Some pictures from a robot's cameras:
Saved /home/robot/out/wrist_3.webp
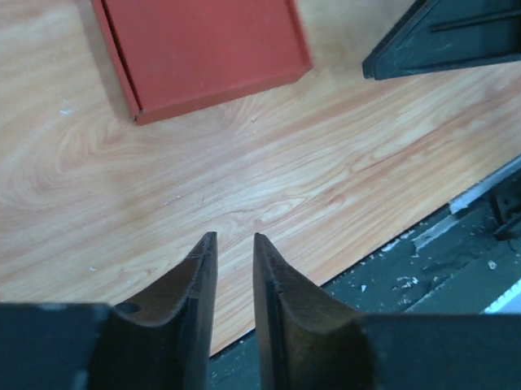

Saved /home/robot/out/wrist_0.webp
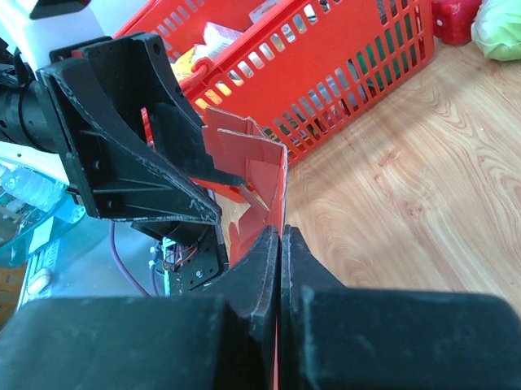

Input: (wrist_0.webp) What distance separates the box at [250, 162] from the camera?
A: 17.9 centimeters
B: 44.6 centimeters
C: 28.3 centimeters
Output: A
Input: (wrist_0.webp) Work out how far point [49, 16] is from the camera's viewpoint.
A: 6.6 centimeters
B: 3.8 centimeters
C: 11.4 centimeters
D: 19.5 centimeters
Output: D
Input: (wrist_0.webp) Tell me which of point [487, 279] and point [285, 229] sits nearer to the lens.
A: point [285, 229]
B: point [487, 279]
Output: A
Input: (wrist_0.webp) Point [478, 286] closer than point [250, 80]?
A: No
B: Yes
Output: B
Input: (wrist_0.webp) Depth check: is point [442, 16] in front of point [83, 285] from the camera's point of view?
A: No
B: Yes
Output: B
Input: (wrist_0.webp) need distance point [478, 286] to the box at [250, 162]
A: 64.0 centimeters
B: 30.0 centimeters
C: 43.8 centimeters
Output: B
